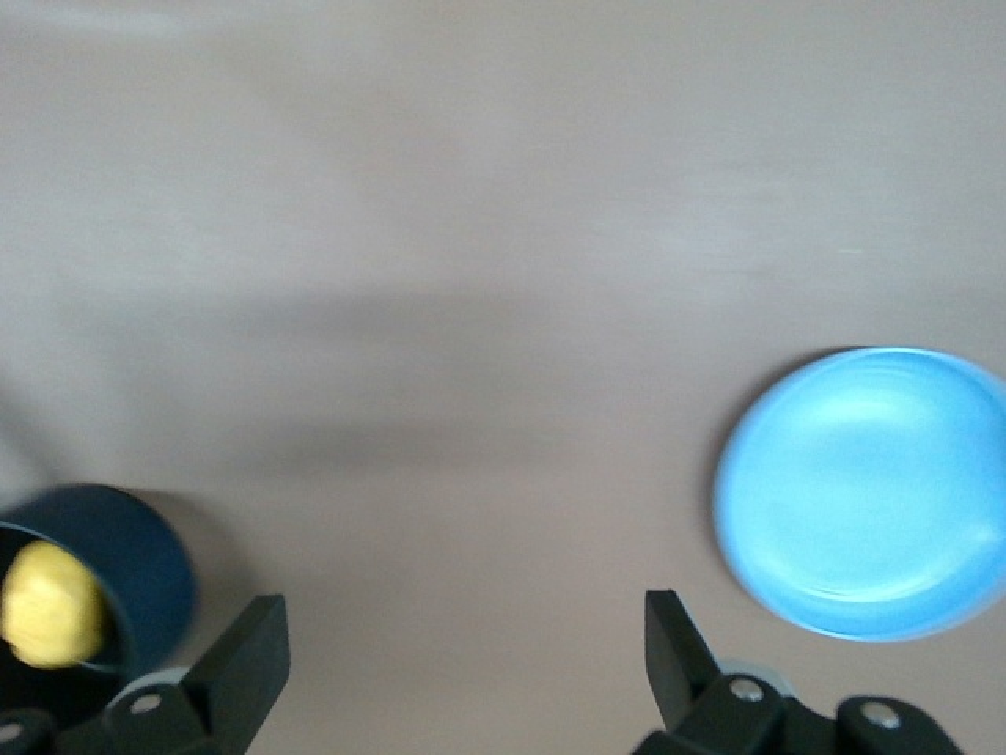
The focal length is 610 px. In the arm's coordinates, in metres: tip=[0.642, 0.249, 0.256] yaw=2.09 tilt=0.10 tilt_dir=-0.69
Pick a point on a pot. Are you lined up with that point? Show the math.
Pot: pixel (150, 559)
Spot straight below the gripper: (523, 411)
Error right in the picture ~ -0.253 m
Error up in the picture ~ -0.095 m
Picture right, in the arm's axes = (cos(yaw), sin(yaw)) = (cos(2.09), sin(2.09)) = (-0.496, 0.868)
Picture up, in the arm's axes = (-sin(yaw), cos(yaw)) = (-0.868, -0.496)
Move = error right * picture right + error up * picture up = -0.253 * (-0.496, 0.868) + (-0.095) * (-0.868, -0.496) = (0.208, -0.172) m
New position = tip + move = (0.642, 0.249) + (0.208, -0.172) = (0.850, 0.077) m
Length of the move = sqrt(0.208**2 + (-0.172)**2) = 0.270 m
Lined up (within 0.02 m)? 0.270 >= 0.02, so no
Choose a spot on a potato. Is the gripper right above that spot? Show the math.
Potato: pixel (49, 606)
Spot straight below the gripper: (523, 411)
Error right in the picture ~ -0.321 m
Error up in the picture ~ -0.126 m
Picture right, in the arm's axes = (cos(yaw), sin(yaw)) = (cos(2.09), sin(2.09)) = (-0.496, 0.868)
Picture up, in the arm's axes = (-sin(yaw), cos(yaw)) = (-0.868, -0.496)
Move = error right * picture right + error up * picture up = -0.321 * (-0.496, 0.868) + (-0.126) * (-0.868, -0.496) = (0.269, -0.216) m
New position = tip + move = (0.642, 0.249) + (0.269, -0.216) = (0.911, 0.033) m
Length of the move = sqrt(0.269**2 + (-0.216)**2) = 0.345 m
Lined up (within 0.02 m)? 0.345 >= 0.02, so no
